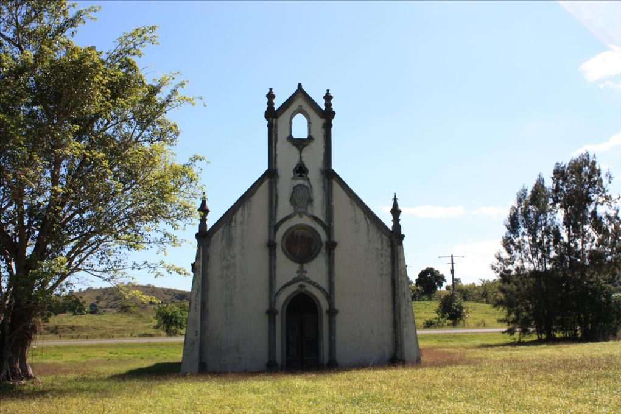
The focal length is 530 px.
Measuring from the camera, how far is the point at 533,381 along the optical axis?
14.7 m

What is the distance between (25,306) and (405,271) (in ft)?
46.3

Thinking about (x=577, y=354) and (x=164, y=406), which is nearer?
(x=164, y=406)

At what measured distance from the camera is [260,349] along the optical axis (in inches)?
832

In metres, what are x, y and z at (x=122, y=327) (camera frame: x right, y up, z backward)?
(-21.16, -13.57, -59.88)

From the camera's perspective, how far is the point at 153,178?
19.2 m

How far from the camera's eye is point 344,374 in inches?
733

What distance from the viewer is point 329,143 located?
23.2 meters

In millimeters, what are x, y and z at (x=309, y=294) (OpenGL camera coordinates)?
(-37, -3599, -21812)

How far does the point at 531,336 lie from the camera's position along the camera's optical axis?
4028 centimetres

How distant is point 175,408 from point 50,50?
470 inches

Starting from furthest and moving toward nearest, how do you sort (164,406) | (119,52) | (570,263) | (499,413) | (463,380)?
(570,263) > (119,52) > (463,380) > (164,406) > (499,413)

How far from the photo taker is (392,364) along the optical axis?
21.3 m

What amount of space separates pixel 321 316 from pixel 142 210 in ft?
27.1

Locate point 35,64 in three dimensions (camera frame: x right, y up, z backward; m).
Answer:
(-8.48, 4.39, -16.41)

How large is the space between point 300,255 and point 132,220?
6.91 meters

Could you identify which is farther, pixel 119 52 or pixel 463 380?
pixel 119 52

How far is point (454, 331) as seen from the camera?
4531cm

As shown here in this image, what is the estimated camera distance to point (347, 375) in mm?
17938

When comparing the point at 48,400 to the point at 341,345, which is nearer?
the point at 48,400

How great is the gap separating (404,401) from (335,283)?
9.46 metres

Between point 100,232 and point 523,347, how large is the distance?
23964mm

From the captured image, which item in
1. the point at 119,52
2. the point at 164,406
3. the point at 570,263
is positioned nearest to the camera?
the point at 164,406
